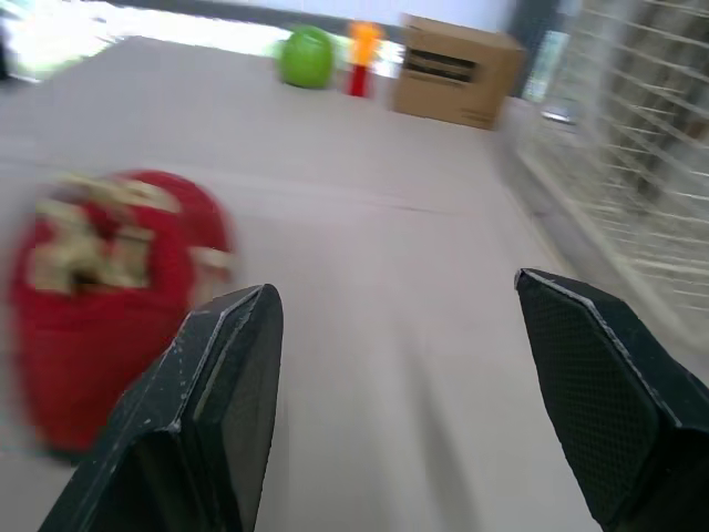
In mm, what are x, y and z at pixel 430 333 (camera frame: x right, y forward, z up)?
(36, 210, -33)

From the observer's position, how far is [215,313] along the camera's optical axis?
0.074m

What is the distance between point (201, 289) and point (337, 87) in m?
0.438

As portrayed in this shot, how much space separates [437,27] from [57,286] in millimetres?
460

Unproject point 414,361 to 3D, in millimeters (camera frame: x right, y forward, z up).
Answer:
(26, 195, -43)

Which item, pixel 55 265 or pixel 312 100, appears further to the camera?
pixel 312 100

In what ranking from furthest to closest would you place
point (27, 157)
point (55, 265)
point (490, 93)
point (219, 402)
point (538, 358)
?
point (490, 93)
point (27, 157)
point (55, 265)
point (538, 358)
point (219, 402)

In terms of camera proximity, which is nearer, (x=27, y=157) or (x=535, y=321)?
(x=535, y=321)

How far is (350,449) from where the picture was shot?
0.513 feet

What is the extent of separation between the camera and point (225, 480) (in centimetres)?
6.0

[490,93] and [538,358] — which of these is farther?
[490,93]

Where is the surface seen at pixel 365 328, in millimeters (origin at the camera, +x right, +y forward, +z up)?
(4, 207, -30)

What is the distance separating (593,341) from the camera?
70 mm

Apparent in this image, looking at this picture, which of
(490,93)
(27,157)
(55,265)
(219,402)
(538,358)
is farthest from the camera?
(490,93)

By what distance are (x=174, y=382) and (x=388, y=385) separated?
0.436ft

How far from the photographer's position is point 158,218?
156mm

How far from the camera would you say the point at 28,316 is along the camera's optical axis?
0.397 ft

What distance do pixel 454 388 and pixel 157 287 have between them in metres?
0.124

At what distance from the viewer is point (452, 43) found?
1.470ft

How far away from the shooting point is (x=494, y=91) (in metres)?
0.470

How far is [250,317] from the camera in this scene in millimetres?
76

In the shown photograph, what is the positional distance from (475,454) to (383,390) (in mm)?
42

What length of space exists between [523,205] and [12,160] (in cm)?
36.4
